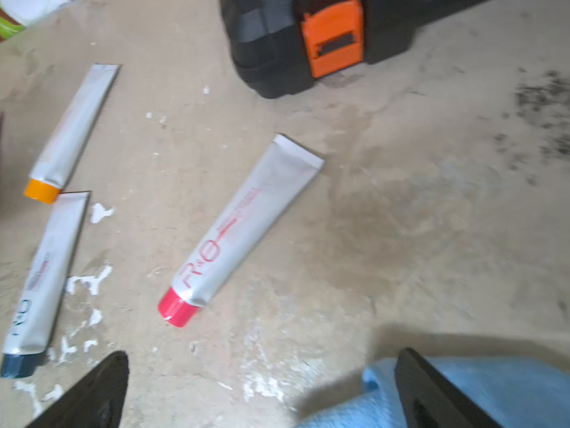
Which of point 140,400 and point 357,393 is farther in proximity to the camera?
point 140,400

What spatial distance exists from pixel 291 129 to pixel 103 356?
10.06 inches

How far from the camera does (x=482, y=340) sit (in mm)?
172

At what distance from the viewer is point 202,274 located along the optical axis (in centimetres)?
19.6

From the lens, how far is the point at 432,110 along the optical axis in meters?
0.21

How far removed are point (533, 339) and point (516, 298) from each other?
0.02 metres

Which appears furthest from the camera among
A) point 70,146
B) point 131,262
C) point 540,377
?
point 70,146

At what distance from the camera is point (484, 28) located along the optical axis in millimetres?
212

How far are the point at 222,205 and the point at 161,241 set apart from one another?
6.8 centimetres

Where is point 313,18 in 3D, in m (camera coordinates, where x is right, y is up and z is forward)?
(0.017, 0.113, 0.170)

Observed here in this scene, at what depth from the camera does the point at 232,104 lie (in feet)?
0.84

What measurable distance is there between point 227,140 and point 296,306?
0.489ft

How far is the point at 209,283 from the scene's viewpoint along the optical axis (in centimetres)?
20.0

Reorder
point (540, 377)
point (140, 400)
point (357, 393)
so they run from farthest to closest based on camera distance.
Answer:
point (140, 400) > point (357, 393) > point (540, 377)

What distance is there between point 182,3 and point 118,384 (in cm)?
36.8

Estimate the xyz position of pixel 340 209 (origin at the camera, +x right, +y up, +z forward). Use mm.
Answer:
(41, 3, 210)

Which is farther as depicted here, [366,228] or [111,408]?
[366,228]

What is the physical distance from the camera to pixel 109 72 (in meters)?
0.31

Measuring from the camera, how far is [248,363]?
0.663 feet

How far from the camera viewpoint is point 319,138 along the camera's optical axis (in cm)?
22.7

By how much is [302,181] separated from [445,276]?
11.2 cm

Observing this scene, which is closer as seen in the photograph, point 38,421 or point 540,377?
point 38,421

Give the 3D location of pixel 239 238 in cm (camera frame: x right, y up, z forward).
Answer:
(-3.5, -1.7, 20.3)
